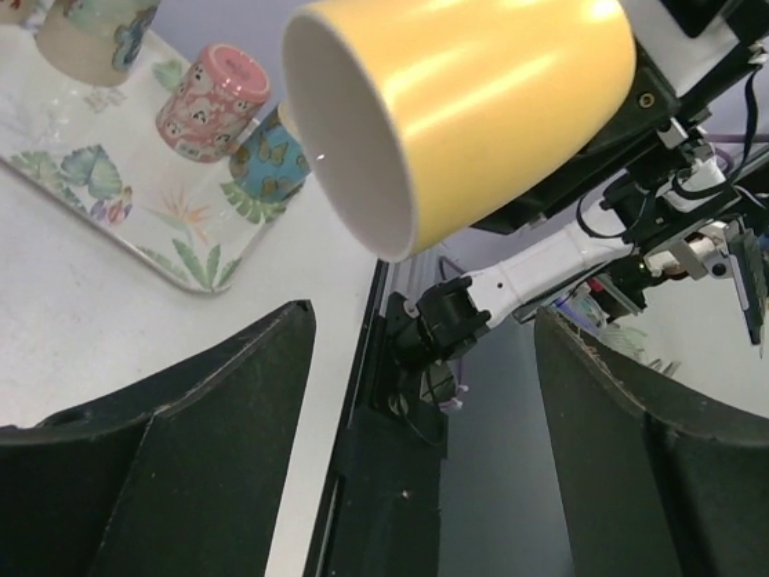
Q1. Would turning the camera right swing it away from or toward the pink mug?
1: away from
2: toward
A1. 1

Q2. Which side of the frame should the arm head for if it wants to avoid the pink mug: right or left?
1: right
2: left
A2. 1

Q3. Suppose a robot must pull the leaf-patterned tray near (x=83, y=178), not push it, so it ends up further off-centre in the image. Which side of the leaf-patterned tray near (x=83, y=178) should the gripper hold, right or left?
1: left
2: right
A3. 1

